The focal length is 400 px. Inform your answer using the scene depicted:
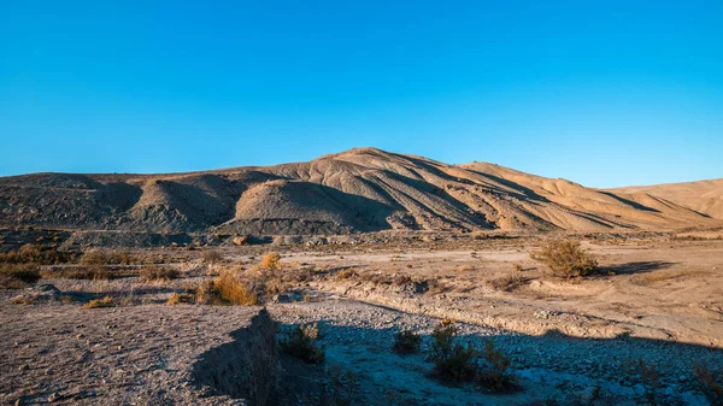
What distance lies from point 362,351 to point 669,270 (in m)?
15.3

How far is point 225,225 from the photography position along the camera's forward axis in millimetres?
59719

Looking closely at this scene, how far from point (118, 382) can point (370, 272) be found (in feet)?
64.6

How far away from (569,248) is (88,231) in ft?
170

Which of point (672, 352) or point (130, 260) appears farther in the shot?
point (130, 260)

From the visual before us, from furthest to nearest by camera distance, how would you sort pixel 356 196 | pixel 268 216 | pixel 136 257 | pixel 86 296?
pixel 356 196, pixel 268 216, pixel 136 257, pixel 86 296

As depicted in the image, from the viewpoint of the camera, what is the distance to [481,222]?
250 ft

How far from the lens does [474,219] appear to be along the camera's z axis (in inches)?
3004

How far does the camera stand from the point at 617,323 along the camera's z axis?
12062 millimetres

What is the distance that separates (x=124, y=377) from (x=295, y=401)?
275 cm

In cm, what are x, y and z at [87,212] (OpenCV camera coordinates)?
(-3867, 136, 5700)

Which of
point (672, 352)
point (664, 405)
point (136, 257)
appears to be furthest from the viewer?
point (136, 257)

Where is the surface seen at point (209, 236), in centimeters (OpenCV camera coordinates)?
(-2022, 447, 5359)

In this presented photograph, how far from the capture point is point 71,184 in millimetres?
65688

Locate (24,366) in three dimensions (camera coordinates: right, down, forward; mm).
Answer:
(-3751, 1825, 4500)

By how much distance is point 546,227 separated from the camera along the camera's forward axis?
74.6 m

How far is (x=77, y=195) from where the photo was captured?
60188 mm

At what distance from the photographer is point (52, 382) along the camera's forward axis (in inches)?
163

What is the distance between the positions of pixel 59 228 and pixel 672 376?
63939 millimetres

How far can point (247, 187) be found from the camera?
253 ft

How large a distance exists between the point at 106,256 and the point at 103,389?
3343 cm

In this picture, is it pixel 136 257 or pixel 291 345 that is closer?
pixel 291 345

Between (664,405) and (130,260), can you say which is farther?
(130,260)
